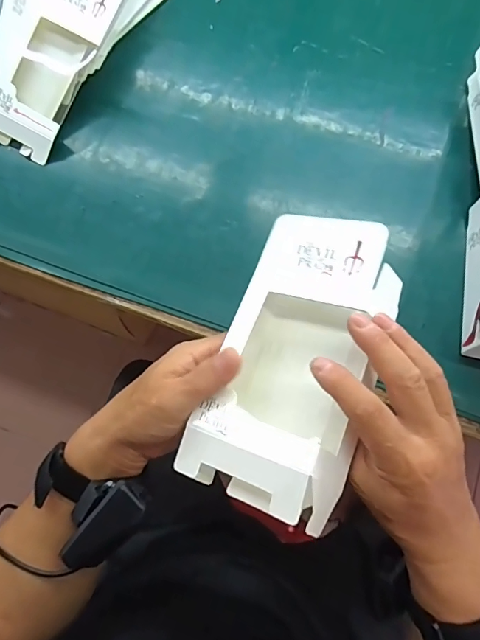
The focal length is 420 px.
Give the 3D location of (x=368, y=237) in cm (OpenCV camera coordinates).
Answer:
(9.9, -6.4, 32.2)

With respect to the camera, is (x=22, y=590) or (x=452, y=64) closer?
(x=22, y=590)

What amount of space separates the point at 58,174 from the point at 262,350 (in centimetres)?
33.2

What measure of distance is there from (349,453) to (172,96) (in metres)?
0.467

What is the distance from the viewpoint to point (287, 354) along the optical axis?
13.81 inches

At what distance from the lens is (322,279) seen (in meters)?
0.327

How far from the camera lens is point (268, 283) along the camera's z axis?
0.337 metres

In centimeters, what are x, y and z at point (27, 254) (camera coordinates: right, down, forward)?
(-22.7, -7.1, 44.9)

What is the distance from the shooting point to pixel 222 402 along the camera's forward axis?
304 mm

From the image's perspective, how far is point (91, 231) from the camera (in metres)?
0.460

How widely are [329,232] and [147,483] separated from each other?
374 millimetres

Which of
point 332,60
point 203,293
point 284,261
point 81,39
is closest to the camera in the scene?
point 284,261

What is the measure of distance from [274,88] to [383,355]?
1.332 feet

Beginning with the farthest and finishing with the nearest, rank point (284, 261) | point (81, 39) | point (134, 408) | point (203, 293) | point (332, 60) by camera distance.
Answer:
point (332, 60) > point (81, 39) > point (203, 293) > point (284, 261) > point (134, 408)

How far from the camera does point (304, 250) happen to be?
34.1 centimetres

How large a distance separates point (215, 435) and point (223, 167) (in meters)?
0.319

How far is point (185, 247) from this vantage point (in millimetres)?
453

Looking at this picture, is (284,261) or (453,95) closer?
(284,261)

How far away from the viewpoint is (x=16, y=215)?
0.460 metres

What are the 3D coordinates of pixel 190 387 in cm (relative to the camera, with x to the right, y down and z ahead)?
(-3.5, 4.7, 30.0)

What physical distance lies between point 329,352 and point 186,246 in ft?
0.654

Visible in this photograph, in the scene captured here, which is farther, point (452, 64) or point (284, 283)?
point (452, 64)

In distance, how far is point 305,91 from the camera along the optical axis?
1.703 feet
